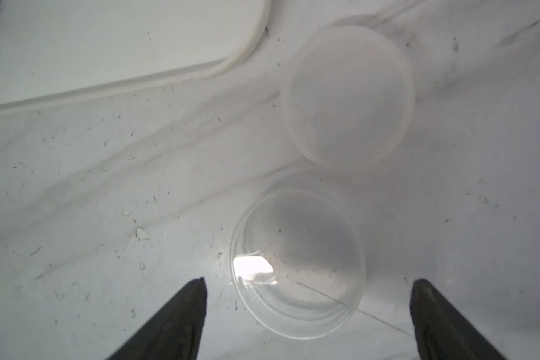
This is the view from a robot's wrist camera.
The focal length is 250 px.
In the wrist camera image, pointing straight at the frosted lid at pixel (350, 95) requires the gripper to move up.
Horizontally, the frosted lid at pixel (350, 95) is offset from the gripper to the right.
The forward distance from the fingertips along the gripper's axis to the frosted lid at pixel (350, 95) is 51 millimetres.
